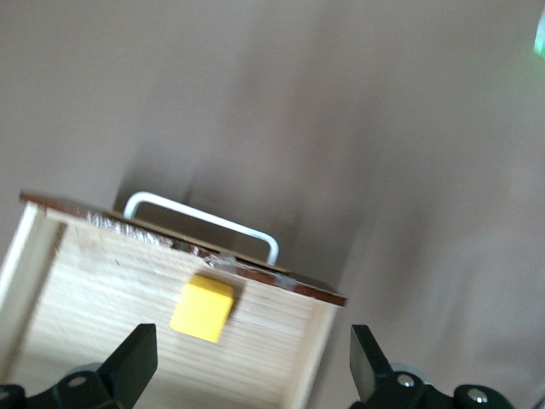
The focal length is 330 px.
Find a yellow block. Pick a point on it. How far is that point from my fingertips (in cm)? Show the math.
Where the fingertips would meet: at (254, 333), depth ≈ 16.4 cm
Yellow block: at (205, 302), depth ≈ 34.1 cm
Ahead = object depth - fingertip depth = 34.1 - 16.4 = 17.7 cm
Right of the fingertips ≈ -6.2 cm
Down from the fingertips ≈ 3.6 cm
Total distance = √(ahead² + right² + down²) = √(17.7² + (-6.2)² + 3.6²) = 19.1 cm
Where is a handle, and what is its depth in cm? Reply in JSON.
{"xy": [273, 255], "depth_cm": 39.1}
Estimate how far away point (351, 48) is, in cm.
50.4
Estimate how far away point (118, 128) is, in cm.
47.3
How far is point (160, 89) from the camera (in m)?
0.476
